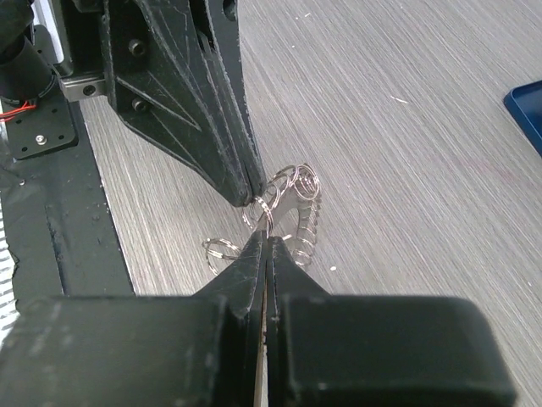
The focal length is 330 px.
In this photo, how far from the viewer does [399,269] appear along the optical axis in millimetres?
340

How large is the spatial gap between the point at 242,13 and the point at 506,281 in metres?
0.47

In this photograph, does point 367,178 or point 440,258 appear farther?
point 367,178

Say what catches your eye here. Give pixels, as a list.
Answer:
- keyring [301,213]

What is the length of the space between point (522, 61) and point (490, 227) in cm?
26.7

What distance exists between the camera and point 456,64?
1.479ft

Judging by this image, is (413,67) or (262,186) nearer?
(262,186)

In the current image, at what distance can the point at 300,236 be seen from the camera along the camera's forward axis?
345mm

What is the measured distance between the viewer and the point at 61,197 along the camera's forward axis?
353 millimetres

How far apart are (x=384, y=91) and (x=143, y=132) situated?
0.35 meters

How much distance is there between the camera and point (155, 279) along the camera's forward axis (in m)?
0.33

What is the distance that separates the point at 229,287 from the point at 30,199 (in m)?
0.36

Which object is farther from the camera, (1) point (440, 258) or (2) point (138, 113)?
(1) point (440, 258)

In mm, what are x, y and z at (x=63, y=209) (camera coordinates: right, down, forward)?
(-221, 6, 348)

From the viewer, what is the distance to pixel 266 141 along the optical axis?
392mm

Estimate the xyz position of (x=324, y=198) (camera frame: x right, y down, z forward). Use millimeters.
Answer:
(58, -5, 367)

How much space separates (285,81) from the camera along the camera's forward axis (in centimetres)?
42.7

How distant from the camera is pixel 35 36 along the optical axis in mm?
411
